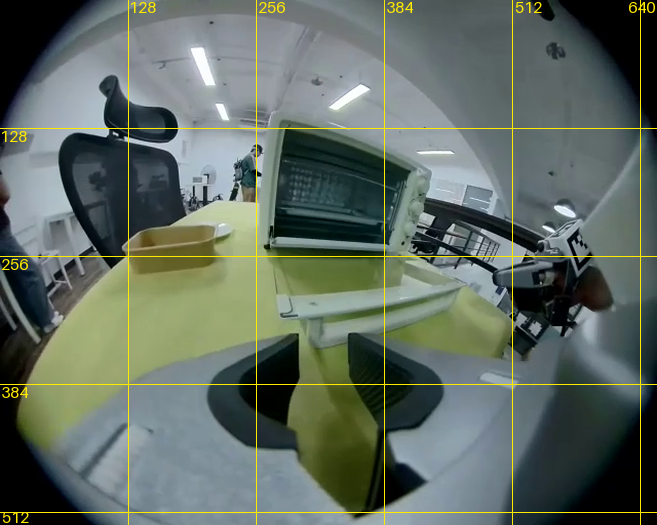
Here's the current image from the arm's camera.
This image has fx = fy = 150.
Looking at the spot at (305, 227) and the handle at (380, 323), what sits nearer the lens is the handle at (380, 323).
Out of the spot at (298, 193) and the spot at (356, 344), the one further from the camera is the spot at (298, 193).
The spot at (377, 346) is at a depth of 0.087 m.
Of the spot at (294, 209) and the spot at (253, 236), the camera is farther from the spot at (253, 236).
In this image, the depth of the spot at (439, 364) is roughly 0.056 m.
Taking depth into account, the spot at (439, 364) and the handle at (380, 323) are 0.130 m apart.
